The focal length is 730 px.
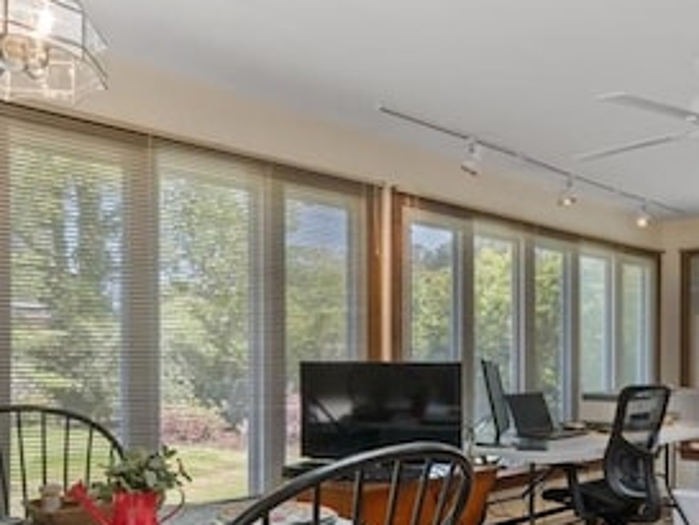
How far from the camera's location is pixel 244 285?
3.77m

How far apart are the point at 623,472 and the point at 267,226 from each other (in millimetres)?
2265

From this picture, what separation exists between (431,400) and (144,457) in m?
1.97

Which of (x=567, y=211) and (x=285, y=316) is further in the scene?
(x=567, y=211)

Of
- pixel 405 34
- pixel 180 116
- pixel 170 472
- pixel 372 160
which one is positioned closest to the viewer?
pixel 170 472

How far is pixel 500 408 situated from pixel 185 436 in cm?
184

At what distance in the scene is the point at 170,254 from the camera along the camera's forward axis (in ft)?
11.6

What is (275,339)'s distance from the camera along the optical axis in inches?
150

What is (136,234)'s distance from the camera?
3.46 metres

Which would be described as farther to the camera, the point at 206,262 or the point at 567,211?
the point at 567,211

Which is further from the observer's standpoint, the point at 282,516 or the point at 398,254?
the point at 398,254

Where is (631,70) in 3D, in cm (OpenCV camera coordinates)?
(126, -83, 327)

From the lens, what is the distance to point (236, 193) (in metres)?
3.84

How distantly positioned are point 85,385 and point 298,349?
1.09 metres

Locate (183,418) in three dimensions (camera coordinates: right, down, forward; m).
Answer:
(-0.76, 0.74, 3.46)

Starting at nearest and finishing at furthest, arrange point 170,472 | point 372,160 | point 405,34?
1. point 170,472
2. point 405,34
3. point 372,160

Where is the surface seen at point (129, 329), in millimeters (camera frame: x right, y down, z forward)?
(-946, 315, 3359)

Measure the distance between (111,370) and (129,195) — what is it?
2.54 feet

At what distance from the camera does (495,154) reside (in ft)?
15.2

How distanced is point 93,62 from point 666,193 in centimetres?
448

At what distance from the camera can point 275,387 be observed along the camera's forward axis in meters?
3.76

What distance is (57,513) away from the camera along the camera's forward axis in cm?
209

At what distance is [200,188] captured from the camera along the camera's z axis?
372 centimetres
